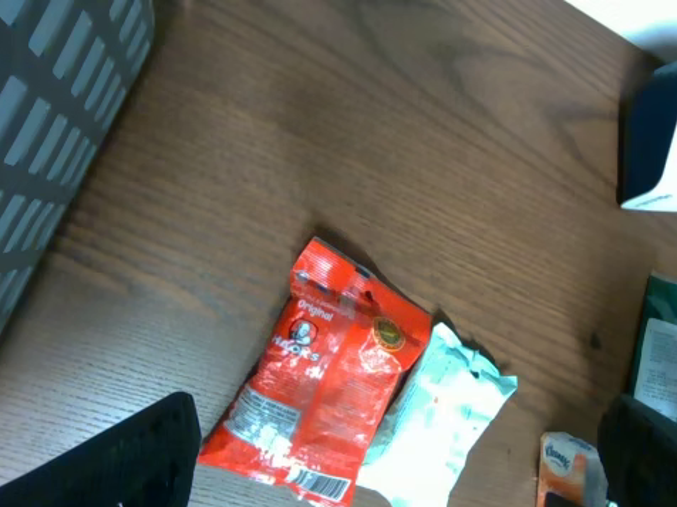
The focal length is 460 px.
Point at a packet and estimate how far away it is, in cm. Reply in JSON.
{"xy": [293, 438], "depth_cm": 29.7}
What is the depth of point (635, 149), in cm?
39.9
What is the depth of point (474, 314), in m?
0.376
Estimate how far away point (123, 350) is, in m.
0.298
